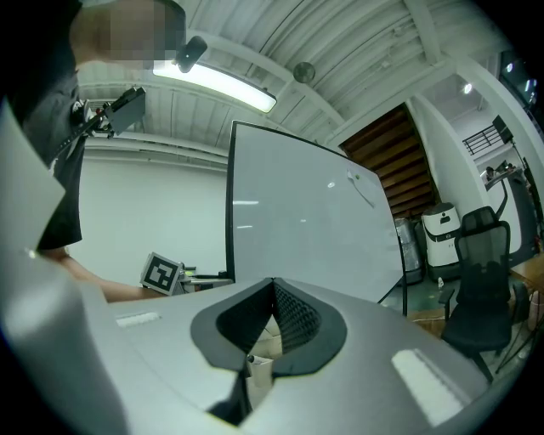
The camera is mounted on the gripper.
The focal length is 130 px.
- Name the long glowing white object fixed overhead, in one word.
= Light
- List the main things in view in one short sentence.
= In view are a gripper, a person, a whiteboard, a black-and-white square marker, an office chair and a ceiling light.
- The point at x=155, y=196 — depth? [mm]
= 1489
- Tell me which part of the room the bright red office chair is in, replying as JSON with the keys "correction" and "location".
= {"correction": "the office chair is black, not red", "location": "right side of the room"}
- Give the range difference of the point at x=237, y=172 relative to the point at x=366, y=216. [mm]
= -249
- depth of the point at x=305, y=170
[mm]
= 526
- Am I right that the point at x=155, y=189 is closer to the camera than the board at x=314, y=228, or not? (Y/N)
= N
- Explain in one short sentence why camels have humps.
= Camels' humps store fat that they can use for energy when food is scarce.
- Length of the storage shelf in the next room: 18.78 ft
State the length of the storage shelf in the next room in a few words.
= 18.78 ft
